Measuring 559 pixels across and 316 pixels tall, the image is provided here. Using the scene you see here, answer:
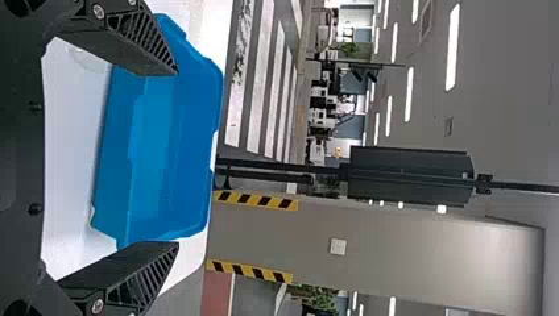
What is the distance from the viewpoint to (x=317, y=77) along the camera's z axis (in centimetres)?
746.1

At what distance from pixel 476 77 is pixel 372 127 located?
4896 millimetres

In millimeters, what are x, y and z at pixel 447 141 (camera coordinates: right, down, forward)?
(2465, -229, 4289)

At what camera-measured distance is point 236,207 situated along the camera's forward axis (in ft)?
8.542

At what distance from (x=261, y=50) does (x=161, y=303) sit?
306.5 centimetres

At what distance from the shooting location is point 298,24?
6.450 m

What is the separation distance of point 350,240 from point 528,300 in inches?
53.99

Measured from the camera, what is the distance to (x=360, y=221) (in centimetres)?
241.6

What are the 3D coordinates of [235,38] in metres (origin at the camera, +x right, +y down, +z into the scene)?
(-0.482, -1.171, 2.828)

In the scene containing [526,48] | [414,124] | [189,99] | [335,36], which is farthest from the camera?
[335,36]

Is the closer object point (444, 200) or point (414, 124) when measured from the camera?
point (444, 200)

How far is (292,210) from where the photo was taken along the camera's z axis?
2.520m

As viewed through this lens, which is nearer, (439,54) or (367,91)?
(439,54)

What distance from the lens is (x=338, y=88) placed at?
840.8 centimetres

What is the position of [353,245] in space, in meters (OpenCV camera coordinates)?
(0.590, 0.751, 2.409)

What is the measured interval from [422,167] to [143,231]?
5.375ft

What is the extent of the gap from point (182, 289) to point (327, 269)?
46.56 inches

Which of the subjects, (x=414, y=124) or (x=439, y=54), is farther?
(x=414, y=124)

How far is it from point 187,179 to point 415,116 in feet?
20.679

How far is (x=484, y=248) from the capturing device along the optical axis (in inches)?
88.04

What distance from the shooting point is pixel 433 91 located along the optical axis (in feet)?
16.868

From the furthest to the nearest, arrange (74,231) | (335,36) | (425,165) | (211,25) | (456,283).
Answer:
(335,36)
(456,283)
(425,165)
(211,25)
(74,231)

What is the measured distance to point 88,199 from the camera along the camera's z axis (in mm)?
372
